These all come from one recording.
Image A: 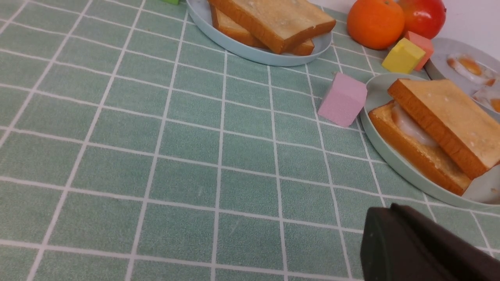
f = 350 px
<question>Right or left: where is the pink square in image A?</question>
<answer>Right</answer>
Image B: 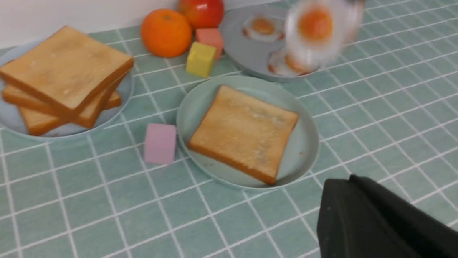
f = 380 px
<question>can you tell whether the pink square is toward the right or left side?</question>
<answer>Left</answer>
